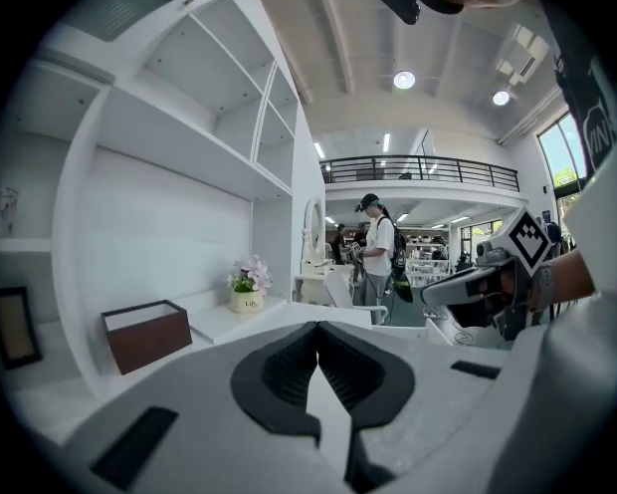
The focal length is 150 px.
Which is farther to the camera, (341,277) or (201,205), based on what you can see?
(341,277)

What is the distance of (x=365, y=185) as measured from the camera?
12.163ft

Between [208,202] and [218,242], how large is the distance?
0.557ft

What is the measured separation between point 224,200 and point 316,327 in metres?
0.69

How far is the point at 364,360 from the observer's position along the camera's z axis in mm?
61

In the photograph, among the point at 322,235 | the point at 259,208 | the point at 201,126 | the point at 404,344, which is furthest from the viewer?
the point at 322,235

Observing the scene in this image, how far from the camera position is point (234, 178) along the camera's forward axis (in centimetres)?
49.4

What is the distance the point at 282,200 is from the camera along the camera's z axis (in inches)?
28.25

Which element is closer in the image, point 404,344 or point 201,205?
point 404,344

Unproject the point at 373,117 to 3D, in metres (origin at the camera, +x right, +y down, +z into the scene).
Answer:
(1.838, -3.757, 3.325)

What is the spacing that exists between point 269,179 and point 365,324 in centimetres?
62.7

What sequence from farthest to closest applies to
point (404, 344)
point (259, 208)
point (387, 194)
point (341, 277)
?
point (387, 194), point (341, 277), point (259, 208), point (404, 344)

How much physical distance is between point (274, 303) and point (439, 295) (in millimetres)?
614

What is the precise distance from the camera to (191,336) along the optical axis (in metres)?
0.33

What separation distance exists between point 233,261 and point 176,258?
269 millimetres

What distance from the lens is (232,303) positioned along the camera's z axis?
515 millimetres

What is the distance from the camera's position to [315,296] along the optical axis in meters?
1.29

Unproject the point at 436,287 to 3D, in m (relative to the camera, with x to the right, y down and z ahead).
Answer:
(0.155, 0.049, 0.146)

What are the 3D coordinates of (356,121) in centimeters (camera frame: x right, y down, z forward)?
(139.5, -374.2, 357.6)

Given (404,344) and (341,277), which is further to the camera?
(341,277)

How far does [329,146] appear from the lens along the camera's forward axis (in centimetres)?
462.0

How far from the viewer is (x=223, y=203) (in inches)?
23.87

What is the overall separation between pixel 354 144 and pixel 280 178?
503.3 centimetres
